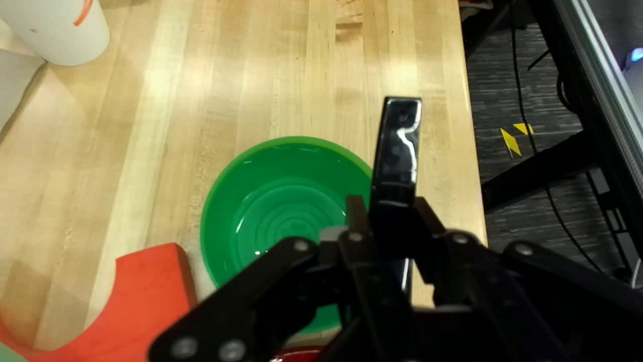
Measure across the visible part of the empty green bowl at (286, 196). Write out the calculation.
Physical span ≈ 11.1 cm
Edge pixels: (200, 232), (361, 160)
Span in pixels = √((361 - 200)² + (232 - 160)²) = 176 px
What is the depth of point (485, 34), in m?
1.431
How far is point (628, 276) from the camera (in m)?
1.395
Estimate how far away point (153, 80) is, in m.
0.306
